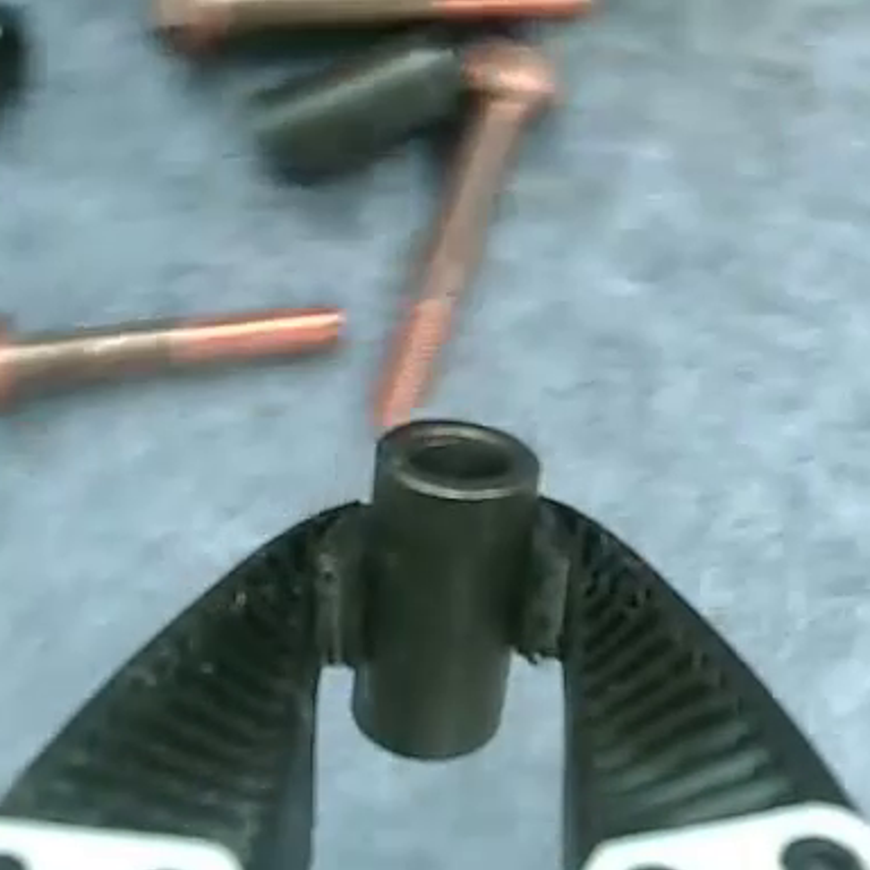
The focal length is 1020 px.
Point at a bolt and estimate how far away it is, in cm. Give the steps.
Pixel: (515, 80)
Edge pixels: (427, 388), (519, 44)
Apparent size = √((519 - 427)² + (388 - 44)²) = 356 px
Real size ≈ 6.6 cm
Depth = focal length · real size / apparent size = 1020 · 6.6 / 356 = 18.9 cm
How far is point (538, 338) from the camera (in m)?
0.194
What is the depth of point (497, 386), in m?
0.196
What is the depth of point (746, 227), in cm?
18.8
